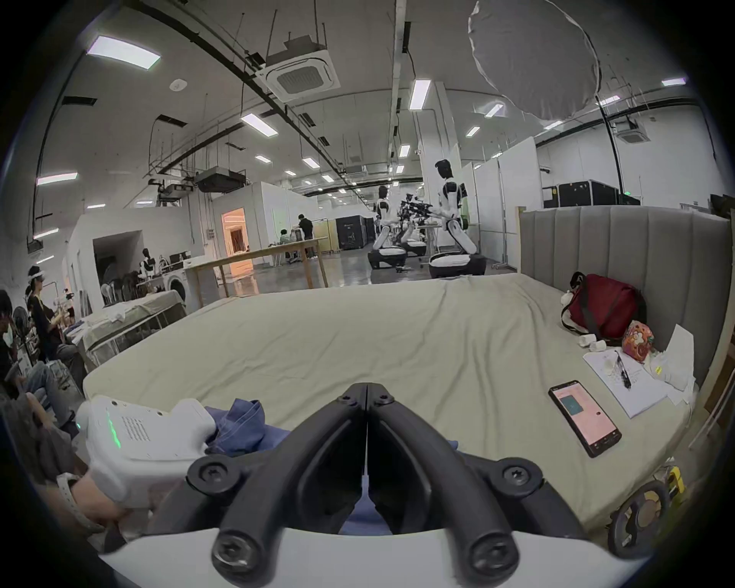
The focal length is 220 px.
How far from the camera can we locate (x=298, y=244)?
194.3 cm

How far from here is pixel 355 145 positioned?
7807mm

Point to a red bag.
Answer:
[601,306]

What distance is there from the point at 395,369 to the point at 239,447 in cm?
32.8

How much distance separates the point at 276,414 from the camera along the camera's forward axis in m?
0.332

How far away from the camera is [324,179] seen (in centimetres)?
776.4

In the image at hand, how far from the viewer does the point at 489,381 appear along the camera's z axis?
13.69 inches

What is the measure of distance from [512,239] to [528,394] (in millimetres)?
3159

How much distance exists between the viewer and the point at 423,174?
5.366 m

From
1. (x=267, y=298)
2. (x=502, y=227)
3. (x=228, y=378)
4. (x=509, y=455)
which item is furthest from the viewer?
(x=502, y=227)

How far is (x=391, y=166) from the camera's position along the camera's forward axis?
756.4 centimetres

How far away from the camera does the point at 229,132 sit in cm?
334.6

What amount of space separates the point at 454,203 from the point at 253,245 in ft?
22.333

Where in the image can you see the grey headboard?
[621, 247]

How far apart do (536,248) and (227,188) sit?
827.1 centimetres

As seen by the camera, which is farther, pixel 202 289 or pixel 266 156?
pixel 266 156

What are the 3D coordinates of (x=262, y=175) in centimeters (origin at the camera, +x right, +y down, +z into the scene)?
(-451.1, -506.7, 771.7)

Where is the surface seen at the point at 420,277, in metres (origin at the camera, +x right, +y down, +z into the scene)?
(0.768, -0.238, 3.071)

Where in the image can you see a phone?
(583, 417)
